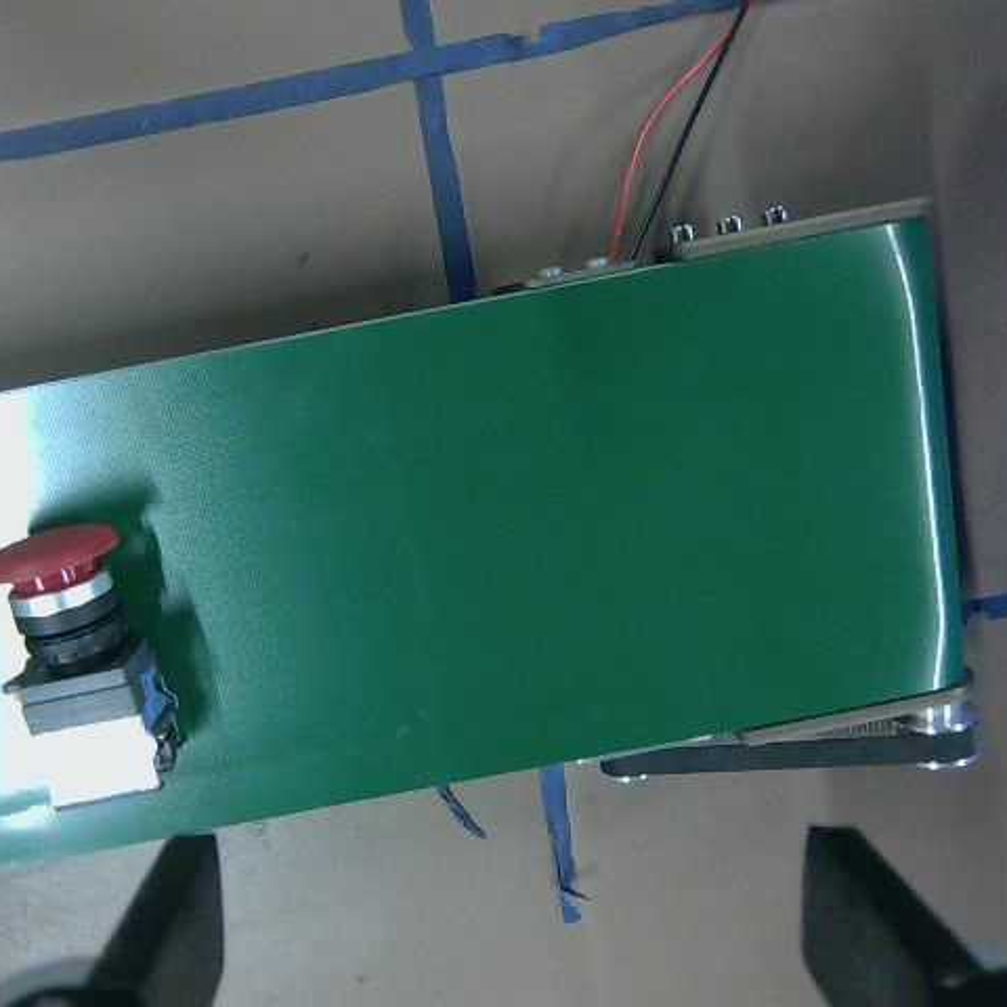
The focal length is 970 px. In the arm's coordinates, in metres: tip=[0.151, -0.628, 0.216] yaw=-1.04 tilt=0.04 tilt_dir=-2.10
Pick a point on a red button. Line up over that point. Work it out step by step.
Red button: pixel (49, 561)
Where the gripper would land: (464, 629)
Gap right in the image ≈ -0.118 m
Gap up in the image ≈ 0.029 m
Image right, in the arm's axes = (cos(yaw), sin(yaw)) = (cos(-1.04), sin(-1.04)) = (0.506, -0.862)
Image up, in the arm's axes = (-sin(yaw), cos(yaw)) = (0.862, 0.506)
Move = gap right × image right + gap up × image up = -0.118 × (0.506, -0.862) + 0.029 × (0.862, 0.506) = (-0.035, 0.116) m
Goal = tip + move = (0.151, -0.628) + (-0.035, 0.116) = (0.116, -0.512) m
Distance to move = √((-0.035)² + 0.116²) = 0.121 m
Lined up before the move (within 0.02 m)? 0.121 ≥ 0.02, so no
